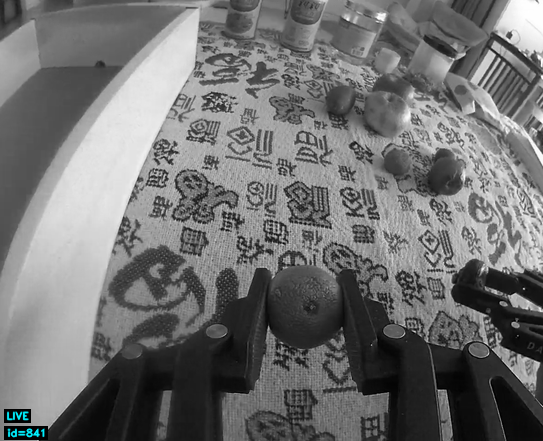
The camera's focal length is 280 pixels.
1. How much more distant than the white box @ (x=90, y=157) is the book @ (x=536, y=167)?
10.6 in
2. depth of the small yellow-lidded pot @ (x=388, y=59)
18.4 in
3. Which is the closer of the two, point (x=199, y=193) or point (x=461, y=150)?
point (x=199, y=193)
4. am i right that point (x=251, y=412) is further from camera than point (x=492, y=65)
nope
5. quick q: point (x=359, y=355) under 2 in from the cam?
nope
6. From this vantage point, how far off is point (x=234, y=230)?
9.2 in
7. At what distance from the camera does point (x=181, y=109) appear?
12.1 in
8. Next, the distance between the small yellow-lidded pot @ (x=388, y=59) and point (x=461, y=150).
9.4 in
